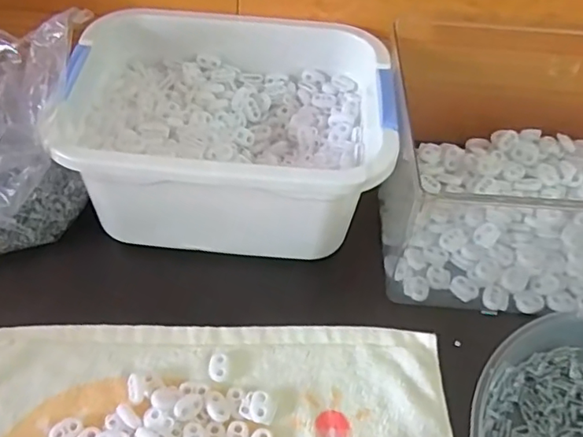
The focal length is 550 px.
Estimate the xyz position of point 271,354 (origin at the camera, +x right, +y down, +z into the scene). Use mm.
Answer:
(-15, 101, 406)

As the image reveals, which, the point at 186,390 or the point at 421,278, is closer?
the point at 186,390

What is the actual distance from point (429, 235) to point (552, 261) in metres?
0.10

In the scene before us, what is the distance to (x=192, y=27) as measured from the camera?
487 millimetres

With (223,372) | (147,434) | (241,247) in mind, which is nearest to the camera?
(147,434)

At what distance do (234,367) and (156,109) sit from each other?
0.22 meters

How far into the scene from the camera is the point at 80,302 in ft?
1.68

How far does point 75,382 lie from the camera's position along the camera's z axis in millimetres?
379

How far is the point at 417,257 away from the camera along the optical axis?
470 mm

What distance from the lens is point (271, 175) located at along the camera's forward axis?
0.35 metres

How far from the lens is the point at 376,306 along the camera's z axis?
45.0 cm

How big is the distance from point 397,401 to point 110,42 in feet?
1.21

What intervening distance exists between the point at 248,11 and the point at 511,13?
223mm

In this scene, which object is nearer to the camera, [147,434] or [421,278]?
[147,434]

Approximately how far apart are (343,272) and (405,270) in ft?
0.17

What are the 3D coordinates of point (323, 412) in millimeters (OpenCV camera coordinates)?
(22, 134, 381)

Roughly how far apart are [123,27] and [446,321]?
0.36m

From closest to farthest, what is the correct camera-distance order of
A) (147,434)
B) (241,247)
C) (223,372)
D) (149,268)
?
(147,434)
(223,372)
(241,247)
(149,268)

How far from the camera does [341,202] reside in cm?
41.9

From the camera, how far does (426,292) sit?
1.476 ft

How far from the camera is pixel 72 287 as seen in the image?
1.641 ft

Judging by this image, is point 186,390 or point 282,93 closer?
point 186,390

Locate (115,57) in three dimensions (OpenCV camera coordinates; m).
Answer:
(-0.154, -0.140, 0.475)
